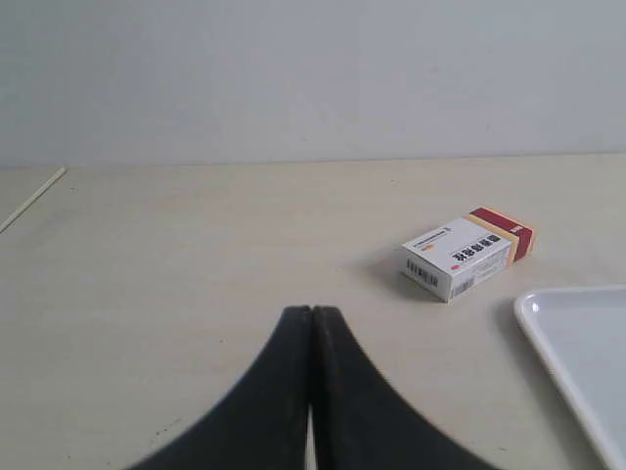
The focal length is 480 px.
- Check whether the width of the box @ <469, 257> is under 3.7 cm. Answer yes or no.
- No.
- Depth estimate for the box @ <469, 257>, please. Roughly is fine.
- 0.42 m.
